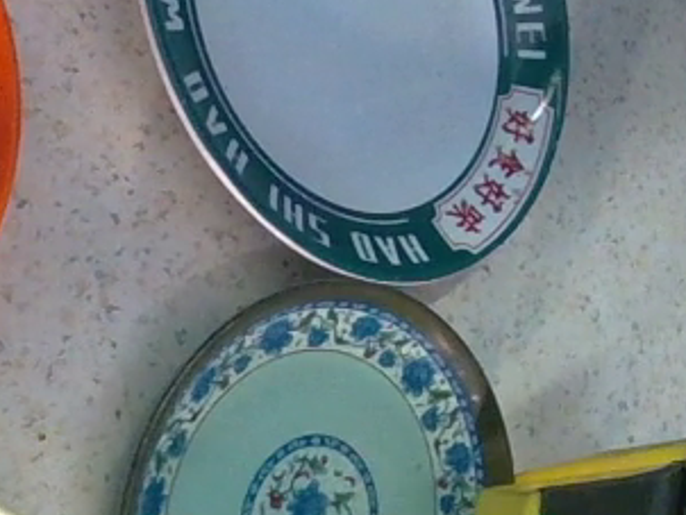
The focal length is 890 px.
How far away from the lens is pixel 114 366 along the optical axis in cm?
23.0

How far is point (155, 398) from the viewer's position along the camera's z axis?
238 mm

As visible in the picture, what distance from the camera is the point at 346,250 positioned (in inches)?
10.45

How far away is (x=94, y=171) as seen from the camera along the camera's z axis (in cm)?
23.0

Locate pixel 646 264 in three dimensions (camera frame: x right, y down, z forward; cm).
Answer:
(13.2, 0.4, 40.4)

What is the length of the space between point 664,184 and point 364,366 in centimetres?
20.5

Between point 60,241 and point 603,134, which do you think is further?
point 603,134

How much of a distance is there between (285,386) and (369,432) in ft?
0.121

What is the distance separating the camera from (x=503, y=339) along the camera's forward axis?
1.105 ft

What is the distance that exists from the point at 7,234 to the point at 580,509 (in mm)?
171

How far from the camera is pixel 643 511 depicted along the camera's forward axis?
240 millimetres

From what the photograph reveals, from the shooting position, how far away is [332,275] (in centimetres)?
28.3

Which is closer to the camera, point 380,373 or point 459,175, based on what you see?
point 380,373

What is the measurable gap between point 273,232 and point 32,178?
0.217 ft

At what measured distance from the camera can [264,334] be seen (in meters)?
0.251

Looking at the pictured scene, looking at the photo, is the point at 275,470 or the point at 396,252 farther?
the point at 396,252

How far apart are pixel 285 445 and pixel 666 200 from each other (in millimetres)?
240

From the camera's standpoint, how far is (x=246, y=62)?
26.2 cm

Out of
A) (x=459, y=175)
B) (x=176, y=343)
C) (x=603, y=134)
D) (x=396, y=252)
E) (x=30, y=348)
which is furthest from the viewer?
(x=603, y=134)

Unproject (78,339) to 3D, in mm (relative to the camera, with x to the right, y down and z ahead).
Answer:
(-69, 21, 224)

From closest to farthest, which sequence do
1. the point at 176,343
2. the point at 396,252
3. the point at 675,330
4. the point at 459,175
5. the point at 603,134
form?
the point at 176,343 → the point at 396,252 → the point at 459,175 → the point at 603,134 → the point at 675,330

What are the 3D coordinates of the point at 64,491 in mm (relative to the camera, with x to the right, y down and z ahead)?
(-71, 60, 218)

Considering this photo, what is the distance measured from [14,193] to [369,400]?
0.426 feet
